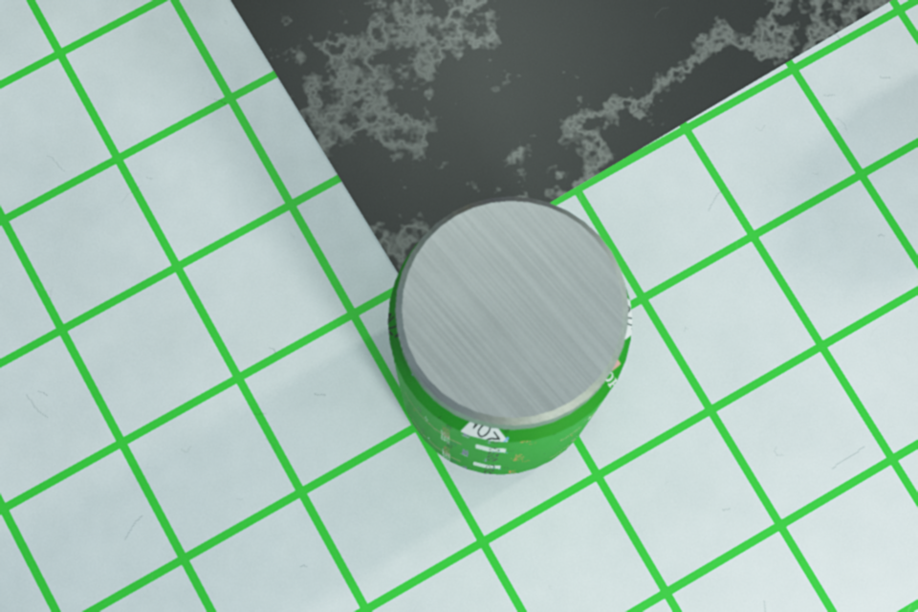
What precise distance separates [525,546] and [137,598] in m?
0.147

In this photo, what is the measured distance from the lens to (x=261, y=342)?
23.89 inches

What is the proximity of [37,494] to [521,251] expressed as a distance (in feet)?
0.767

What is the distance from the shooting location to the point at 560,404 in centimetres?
46.3

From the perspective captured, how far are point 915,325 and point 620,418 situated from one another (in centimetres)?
12.1

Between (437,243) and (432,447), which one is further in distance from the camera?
(432,447)

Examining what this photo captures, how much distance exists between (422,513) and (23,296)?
176mm

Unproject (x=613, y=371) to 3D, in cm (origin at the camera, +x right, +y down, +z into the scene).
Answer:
(4.7, 2.0, 48.3)

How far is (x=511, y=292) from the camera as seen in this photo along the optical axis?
0.469 meters

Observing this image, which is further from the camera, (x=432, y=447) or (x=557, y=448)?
(x=432, y=447)

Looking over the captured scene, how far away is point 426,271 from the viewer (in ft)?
1.544

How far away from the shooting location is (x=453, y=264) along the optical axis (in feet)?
1.545

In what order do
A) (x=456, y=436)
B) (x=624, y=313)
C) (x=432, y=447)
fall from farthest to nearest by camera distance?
(x=432, y=447), (x=456, y=436), (x=624, y=313)

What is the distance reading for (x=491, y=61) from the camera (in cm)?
62.9

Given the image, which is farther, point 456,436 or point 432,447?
point 432,447

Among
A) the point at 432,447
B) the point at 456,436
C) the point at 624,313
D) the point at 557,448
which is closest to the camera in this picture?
the point at 624,313

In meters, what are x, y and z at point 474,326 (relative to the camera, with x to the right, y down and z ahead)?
(0.005, 0.006, 0.467)

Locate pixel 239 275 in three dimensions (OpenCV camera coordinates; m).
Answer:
(-0.085, -0.012, 0.612)

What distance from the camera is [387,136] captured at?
62.3cm

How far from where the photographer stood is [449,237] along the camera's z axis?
0.473m

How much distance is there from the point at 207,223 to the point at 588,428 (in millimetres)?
168

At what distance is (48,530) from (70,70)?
0.597 ft

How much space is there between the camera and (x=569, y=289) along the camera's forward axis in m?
0.470
